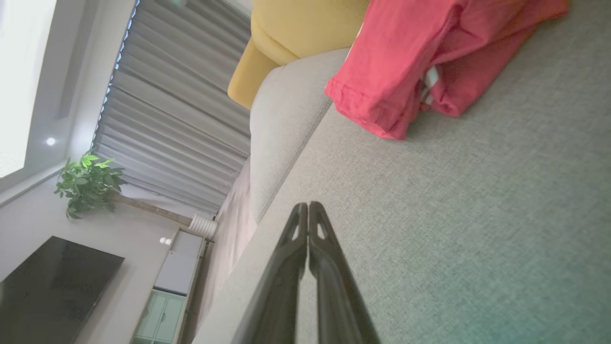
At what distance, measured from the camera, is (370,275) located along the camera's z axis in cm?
16.8

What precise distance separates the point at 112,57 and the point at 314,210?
3.92 meters

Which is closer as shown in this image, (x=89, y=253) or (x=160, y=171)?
(x=89, y=253)

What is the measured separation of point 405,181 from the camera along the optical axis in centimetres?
17.6

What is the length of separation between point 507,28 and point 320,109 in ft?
1.47

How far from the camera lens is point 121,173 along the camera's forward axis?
3.17 metres

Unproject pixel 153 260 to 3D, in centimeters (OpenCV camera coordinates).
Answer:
(-176.2, 80.4, 267.6)

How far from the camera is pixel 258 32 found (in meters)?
1.51

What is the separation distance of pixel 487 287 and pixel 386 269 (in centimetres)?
5.8

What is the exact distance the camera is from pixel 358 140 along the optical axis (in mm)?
252

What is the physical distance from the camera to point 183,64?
310.3 cm

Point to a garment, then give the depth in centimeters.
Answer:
(398, 76), 15.1 centimeters

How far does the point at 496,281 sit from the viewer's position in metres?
0.11

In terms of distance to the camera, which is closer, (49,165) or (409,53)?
(409,53)

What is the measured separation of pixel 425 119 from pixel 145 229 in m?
3.59

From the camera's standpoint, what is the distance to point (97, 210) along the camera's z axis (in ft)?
9.26

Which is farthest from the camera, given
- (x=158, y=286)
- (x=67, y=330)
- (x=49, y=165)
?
(x=49, y=165)

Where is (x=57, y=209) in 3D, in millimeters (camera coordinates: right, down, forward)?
(-2793, 213, 2513)
